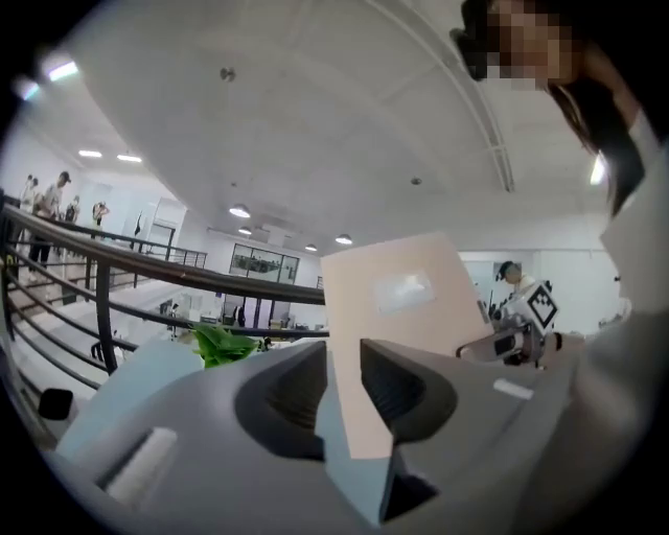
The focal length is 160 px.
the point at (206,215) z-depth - 4.22 meters.
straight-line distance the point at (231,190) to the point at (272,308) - 4.60 meters.
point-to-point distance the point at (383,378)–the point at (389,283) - 0.17 meters.
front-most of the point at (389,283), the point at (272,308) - The point at (389,283).
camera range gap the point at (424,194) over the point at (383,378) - 3.06 meters.
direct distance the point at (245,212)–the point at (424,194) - 4.08 meters.
